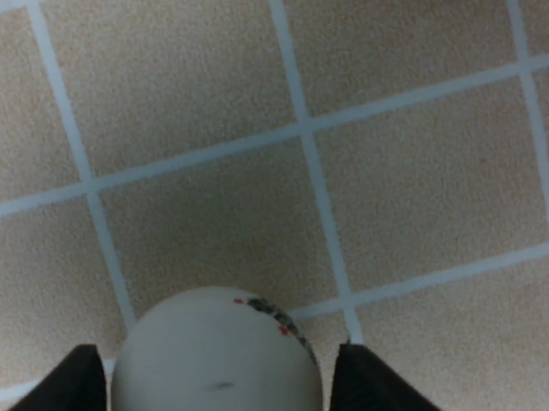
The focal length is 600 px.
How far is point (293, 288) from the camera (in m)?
0.133
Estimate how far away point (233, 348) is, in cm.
10.1
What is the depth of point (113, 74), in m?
0.126
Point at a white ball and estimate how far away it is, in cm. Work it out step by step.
Position in the image: (215, 386)
Edge pixels: (113, 379), (321, 379)
Span in the image = 321 − 113 = 208 px
Actual span ≈ 3.7 cm
Distance = focal length × actual span / span in the image = 600 × 3.7 / 208 = 10.7 cm
